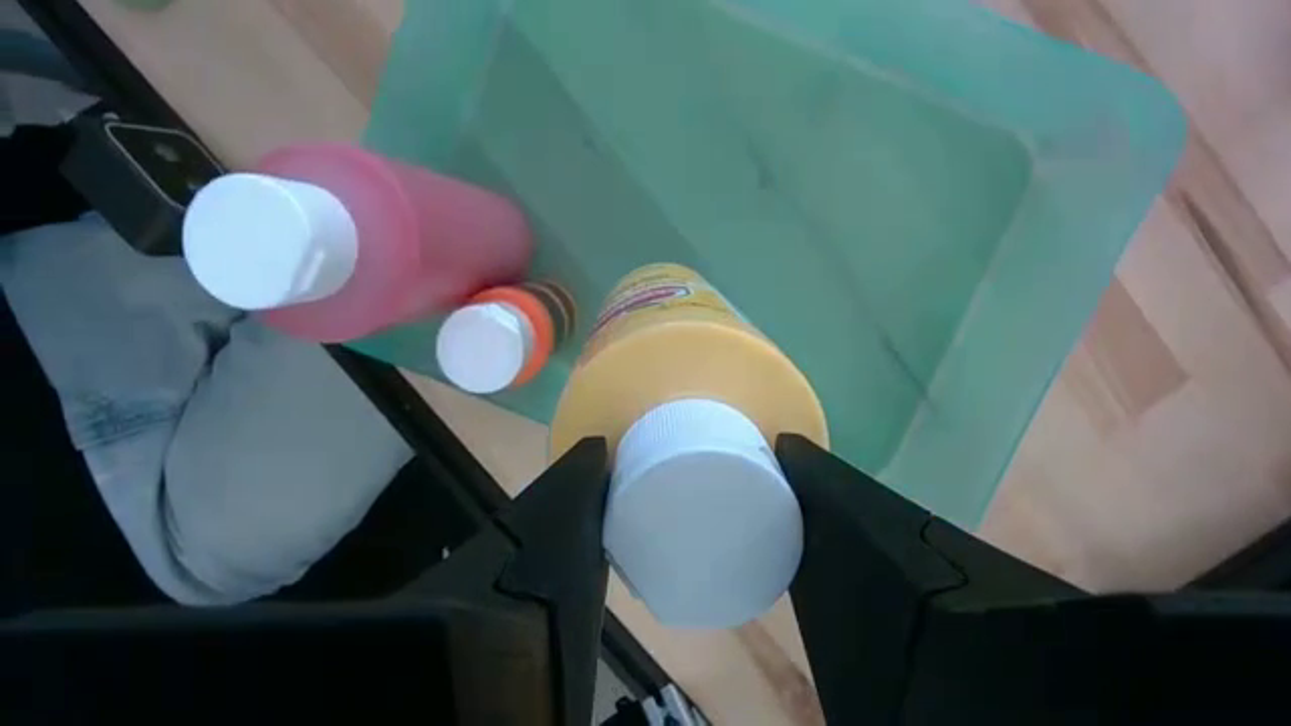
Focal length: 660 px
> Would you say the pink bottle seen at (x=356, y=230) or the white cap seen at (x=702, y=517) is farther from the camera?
the pink bottle
